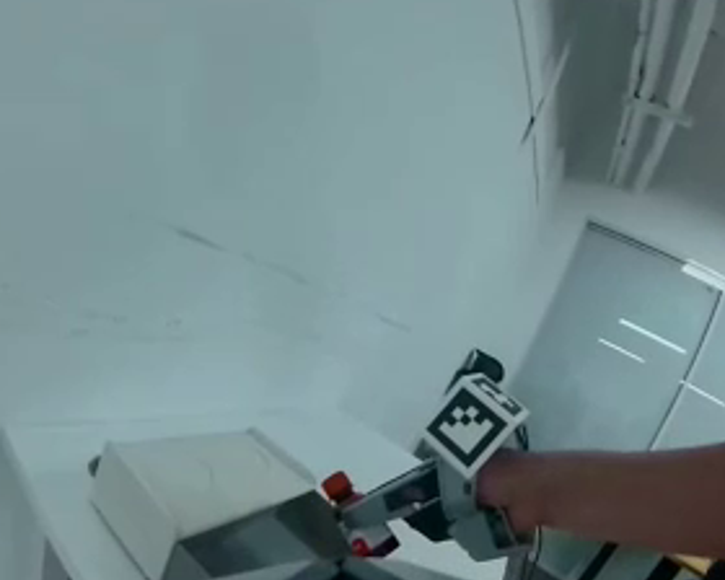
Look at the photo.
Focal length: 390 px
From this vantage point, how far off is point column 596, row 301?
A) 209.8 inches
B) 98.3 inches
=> B
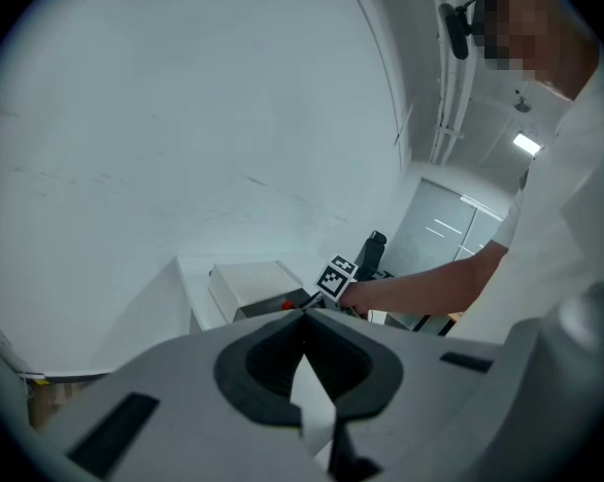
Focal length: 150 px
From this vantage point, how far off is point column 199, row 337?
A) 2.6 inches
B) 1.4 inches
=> A
